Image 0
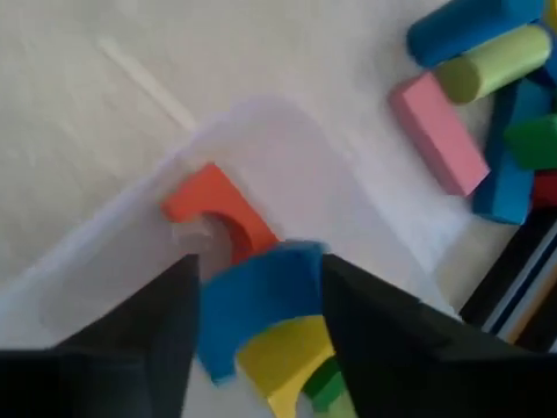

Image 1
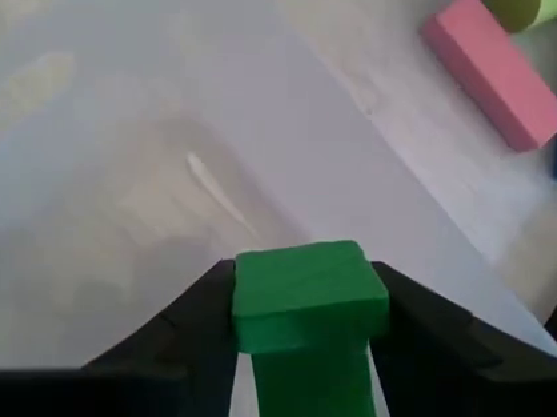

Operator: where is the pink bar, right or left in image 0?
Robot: right
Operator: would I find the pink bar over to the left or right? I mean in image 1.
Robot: right
